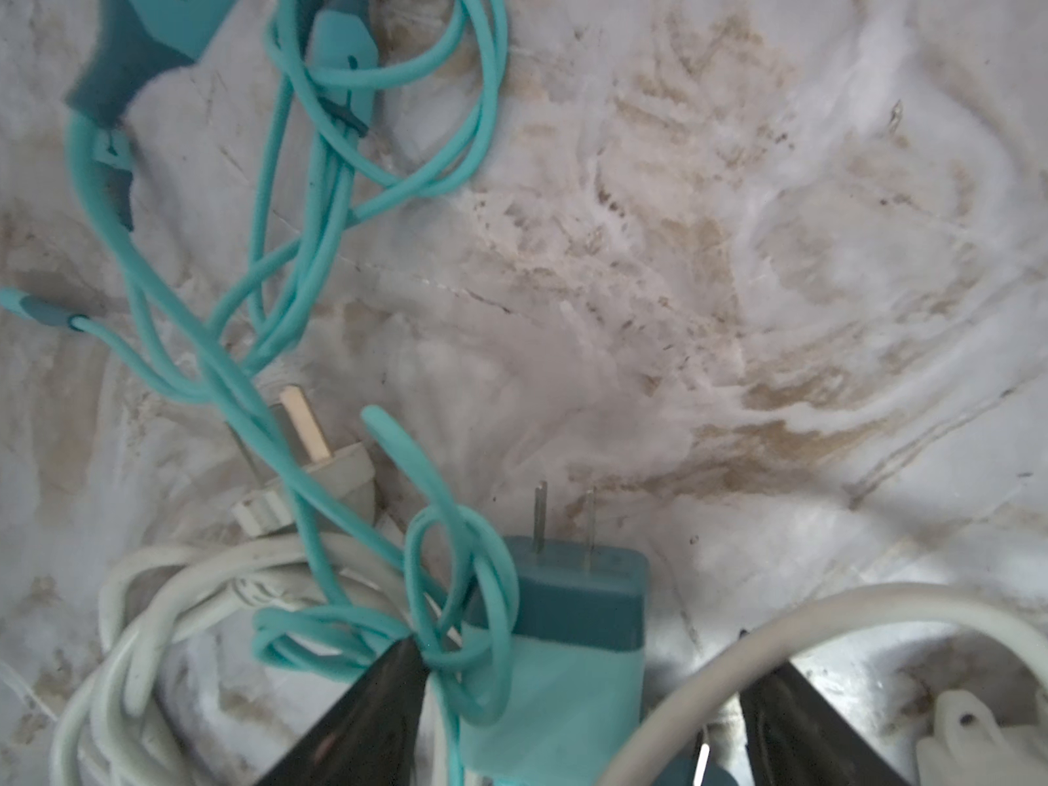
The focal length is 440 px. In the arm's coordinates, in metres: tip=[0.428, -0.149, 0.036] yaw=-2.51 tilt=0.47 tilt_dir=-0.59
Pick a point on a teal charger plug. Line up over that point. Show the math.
Teal charger plug: at (568, 722)
Going straight down, the gripper lands at: (580, 657)
Error right in the image: about -0.001 m
Error up in the image: about -0.010 m
Image right, in the arm's axes = (cos(yaw), sin(yaw)) = (cos(-2.51), sin(-2.51)) = (-0.807, -0.590)
Image up, in the arm's axes = (-sin(yaw), cos(yaw)) = (0.590, -0.807)
Move = error right * image right + error up * image up = -0.001 * (-0.807, -0.590) + (-0.010) * (0.590, -0.807) = (-0.005, 0.009) m
Goal = tip + move = (0.428, -0.149) + (-0.005, 0.009) = (0.423, -0.140) m
Distance to move = sqrt((-0.005)^2 + 0.009^2) = 0.010 m
Lined up already (within 0.02 m)? 0.010 < 0.02, so yes
